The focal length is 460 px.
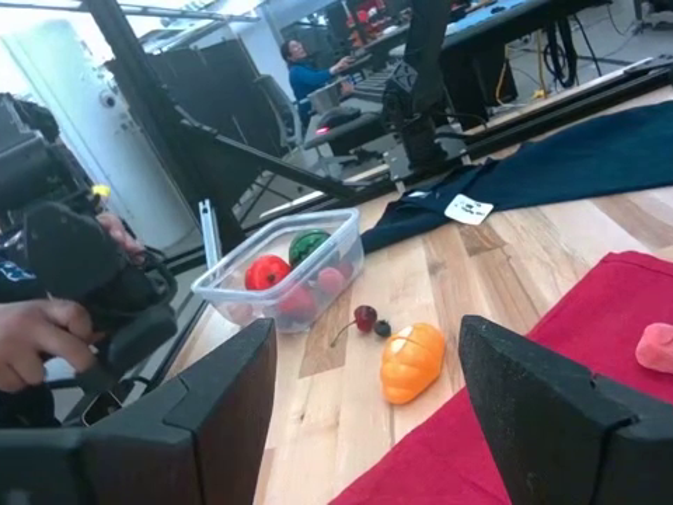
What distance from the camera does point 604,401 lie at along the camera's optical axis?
65 millimetres

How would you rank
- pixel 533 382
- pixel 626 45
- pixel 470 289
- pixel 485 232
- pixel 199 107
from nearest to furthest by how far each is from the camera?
pixel 533 382 → pixel 470 289 → pixel 485 232 → pixel 199 107 → pixel 626 45

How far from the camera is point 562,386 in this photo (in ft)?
0.231

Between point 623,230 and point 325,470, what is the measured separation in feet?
1.043

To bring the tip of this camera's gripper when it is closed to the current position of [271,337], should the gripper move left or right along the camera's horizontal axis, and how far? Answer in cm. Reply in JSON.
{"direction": "left", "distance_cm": 2.2}

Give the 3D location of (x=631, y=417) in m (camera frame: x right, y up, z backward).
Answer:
(0.039, -0.022, -0.061)

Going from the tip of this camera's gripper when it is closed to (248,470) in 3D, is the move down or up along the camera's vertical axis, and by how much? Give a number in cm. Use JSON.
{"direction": "down", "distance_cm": 2.0}

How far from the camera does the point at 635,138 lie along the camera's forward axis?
0.531m

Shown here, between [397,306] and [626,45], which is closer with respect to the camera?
[397,306]

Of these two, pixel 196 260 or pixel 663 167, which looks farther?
pixel 196 260

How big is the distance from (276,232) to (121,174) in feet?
11.178

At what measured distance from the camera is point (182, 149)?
28.61 inches

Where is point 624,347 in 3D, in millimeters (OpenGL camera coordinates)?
(180, -59, -288)

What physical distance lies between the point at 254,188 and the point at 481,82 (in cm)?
61.5

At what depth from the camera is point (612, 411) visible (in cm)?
6.2

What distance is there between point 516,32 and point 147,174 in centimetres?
326.2

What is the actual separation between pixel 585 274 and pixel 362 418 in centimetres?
21.2

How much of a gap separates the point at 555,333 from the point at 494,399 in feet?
0.862

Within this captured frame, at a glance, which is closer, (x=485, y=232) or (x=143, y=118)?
(x=485, y=232)

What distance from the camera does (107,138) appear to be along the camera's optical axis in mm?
3525

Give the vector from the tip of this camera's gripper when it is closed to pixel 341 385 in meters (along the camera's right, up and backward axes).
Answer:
(-0.004, -0.089, -0.267)

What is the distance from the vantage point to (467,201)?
0.556 m

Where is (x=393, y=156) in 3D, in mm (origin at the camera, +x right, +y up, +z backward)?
(99, 168, -806)

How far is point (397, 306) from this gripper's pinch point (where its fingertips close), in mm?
342

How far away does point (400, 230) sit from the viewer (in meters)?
0.570

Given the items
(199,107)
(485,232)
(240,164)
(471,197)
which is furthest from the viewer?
(199,107)

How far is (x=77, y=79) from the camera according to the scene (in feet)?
11.257
